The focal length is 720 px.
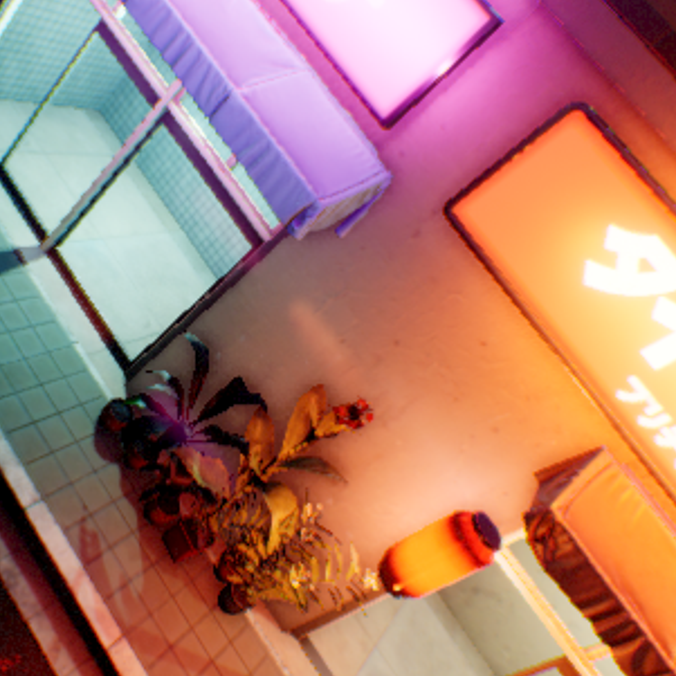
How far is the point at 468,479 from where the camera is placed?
649 centimetres

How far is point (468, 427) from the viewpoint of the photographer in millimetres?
6404

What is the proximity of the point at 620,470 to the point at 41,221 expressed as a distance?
6.51 m

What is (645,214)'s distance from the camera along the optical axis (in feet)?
17.8

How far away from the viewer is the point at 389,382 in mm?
6599

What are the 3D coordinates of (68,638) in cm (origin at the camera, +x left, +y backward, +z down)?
(229, -584, 255)

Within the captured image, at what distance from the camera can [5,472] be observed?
602 cm

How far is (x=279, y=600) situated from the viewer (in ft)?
24.7

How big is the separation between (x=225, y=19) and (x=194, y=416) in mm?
3919

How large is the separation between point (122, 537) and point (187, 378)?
68.9 inches

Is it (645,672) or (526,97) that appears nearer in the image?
(645,672)

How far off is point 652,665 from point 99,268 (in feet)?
22.3

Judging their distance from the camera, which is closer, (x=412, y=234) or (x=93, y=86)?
(x=412, y=234)

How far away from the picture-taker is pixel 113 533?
21.6 ft

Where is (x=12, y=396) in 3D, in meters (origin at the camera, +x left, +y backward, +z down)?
(3.15, -6.53, 0.57)

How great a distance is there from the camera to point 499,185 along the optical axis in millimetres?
5754

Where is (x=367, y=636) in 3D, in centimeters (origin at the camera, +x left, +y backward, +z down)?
(-27, -859, 345)

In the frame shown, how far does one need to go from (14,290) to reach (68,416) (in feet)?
5.18

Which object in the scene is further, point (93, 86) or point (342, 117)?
point (93, 86)

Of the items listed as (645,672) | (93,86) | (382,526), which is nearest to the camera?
(645,672)

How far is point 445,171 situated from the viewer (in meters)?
6.06

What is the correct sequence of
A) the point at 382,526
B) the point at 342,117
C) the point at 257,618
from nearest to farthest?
1. the point at 342,117
2. the point at 382,526
3. the point at 257,618

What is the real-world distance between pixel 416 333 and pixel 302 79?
2.40 m
